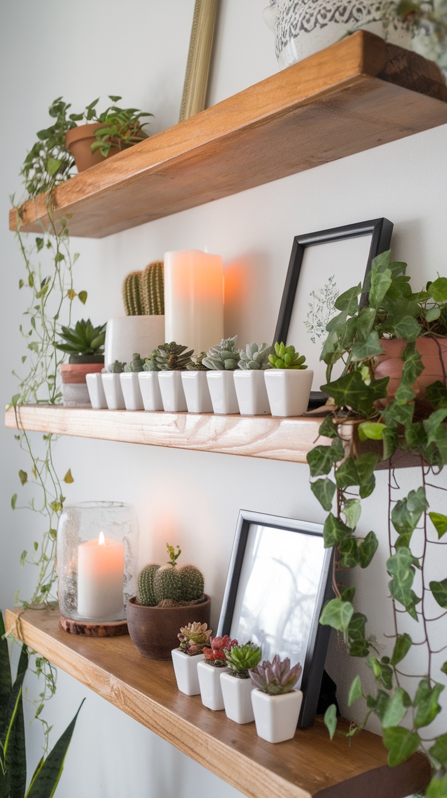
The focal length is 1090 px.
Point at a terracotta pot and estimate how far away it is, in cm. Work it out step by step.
Pixel: (161, 626)
Endpoints: (130, 635), (211, 610)
Apparent size = √((211 − 130)² + (635 − 610)²) = 85 px
Real size ≈ 9.9 cm
Distance from the camera = focal length × real size ÷ apparent size = 1090 × 9.9 ÷ 85 = 127.0 cm
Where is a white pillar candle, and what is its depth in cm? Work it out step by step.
Pixel: (194, 298)
Endpoints: (191, 250), (197, 353)
Apparent size = √((197 − 191)² + (353 − 250)²) = 103 px
Real size ≈ 12.3 cm
Distance from the camera = focal length × real size ÷ apparent size = 1090 × 12.3 ÷ 103 = 130.2 cm
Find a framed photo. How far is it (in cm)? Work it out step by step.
Pixel: (280, 596)
Endpoints: (263, 514), (308, 725)
Apparent size = √((308 − 263)² + (725 − 514)²) = 216 px
Real size ≈ 23.7 cm
Distance from the camera = focal length × real size ÷ apparent size = 1090 × 23.7 ÷ 216 = 119.6 cm
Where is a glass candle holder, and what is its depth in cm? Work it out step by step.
Pixel: (96, 560)
Endpoints: (92, 619), (101, 503)
Apparent size = √((101 − 92)² + (619 − 503)²) = 116 px
Real size ≈ 15.7 cm
Distance from the camera = focal length × real size ÷ apparent size = 1090 × 15.7 ÷ 116 = 147.5 cm
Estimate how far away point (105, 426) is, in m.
1.301
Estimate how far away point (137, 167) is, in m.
1.243
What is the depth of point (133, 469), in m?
1.551
